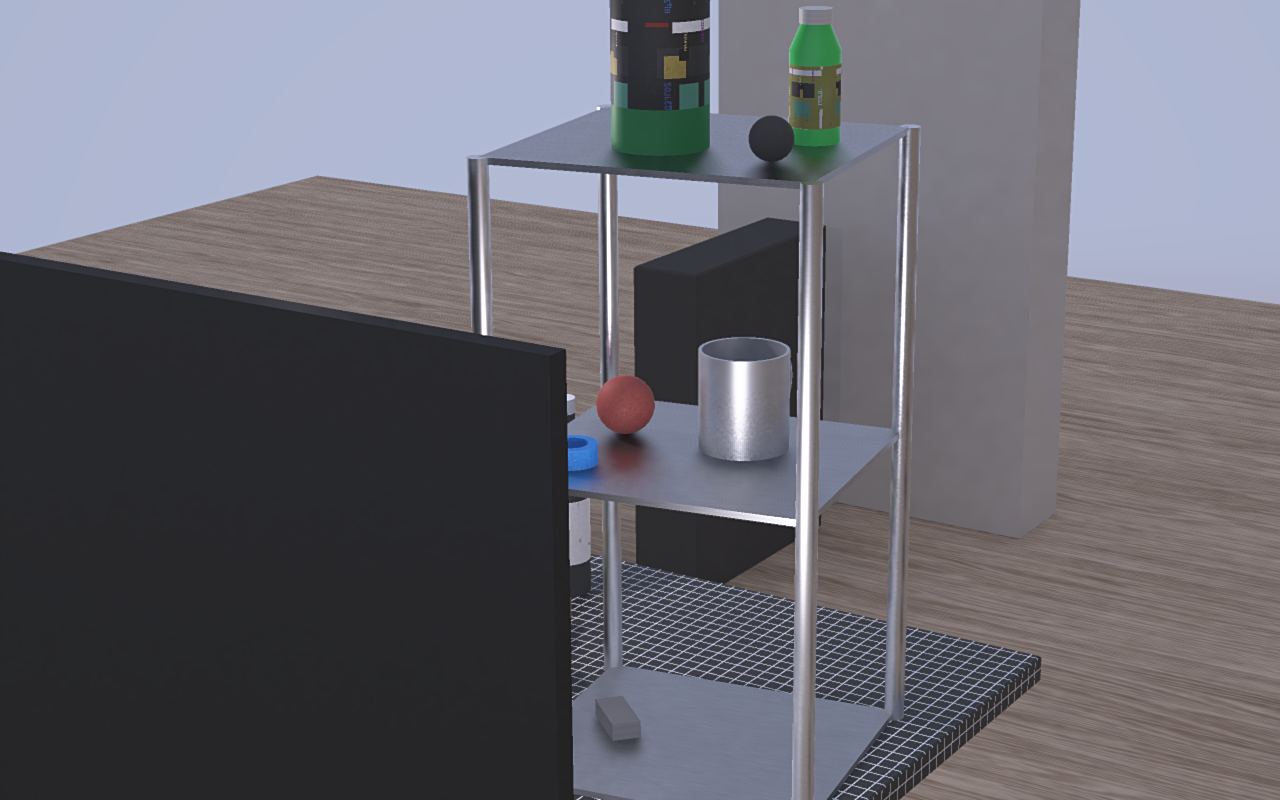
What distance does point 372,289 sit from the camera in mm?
6887

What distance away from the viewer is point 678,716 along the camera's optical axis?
7.565ft

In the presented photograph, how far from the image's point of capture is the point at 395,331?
163.7cm

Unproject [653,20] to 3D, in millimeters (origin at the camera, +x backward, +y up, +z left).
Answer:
(-1979, 326, -12)

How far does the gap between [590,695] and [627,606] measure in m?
0.26

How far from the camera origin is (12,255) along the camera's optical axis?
1.86 meters

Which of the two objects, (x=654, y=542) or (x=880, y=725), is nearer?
(x=880, y=725)

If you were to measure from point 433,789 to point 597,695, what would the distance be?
636mm

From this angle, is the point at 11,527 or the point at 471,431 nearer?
the point at 471,431

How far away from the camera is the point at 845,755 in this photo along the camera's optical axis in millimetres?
2218

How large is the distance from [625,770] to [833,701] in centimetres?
26.1

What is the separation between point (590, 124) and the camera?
216.3 cm

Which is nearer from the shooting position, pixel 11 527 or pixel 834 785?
pixel 11 527

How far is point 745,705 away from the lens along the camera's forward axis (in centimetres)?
233.0

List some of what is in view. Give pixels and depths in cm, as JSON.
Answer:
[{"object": "ball", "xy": [771, 138], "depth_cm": 195.9}]

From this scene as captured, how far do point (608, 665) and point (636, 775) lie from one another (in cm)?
25.7

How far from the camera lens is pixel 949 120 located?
4.65m

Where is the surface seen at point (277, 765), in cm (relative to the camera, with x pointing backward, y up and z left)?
(-181.8, -28.9, 28.6)
